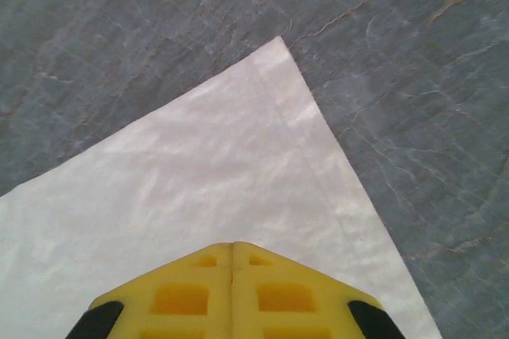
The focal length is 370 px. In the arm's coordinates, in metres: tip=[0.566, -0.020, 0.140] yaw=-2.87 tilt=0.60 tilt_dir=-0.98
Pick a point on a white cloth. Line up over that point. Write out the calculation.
White cloth: at (237, 161)
Spot straight below the gripper: (278, 206)
Offset right in the image ≈ -0.023 m
Offset up in the image ≈ 0.025 m
Image right, in the arm's axes = (cos(yaw), sin(yaw)) = (cos(-2.87), sin(-2.87)) = (-0.963, -0.268)
Image up, in the arm's axes = (-sin(yaw), cos(yaw)) = (0.268, -0.963)
Move = offset right * image right + offset up * image up = -0.023 * (-0.963, -0.268) + 0.025 * (0.268, -0.963) = (0.029, -0.018) m
New position = tip + move = (0.566, -0.020) + (0.029, -0.018) = (0.595, -0.038) m
Length of the move = sqrt(0.029^2 + (-0.018)^2) = 0.034 m
Lined up already (within 0.02 m)? 0.034 >= 0.02, so no
